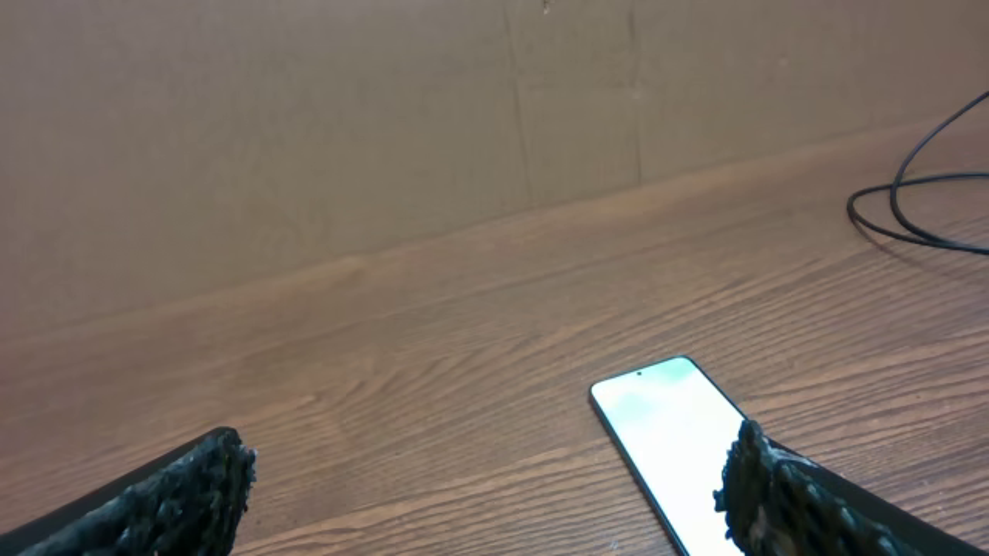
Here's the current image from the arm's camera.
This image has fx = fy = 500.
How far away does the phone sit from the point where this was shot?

approx. 30.1cm

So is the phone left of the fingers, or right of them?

right

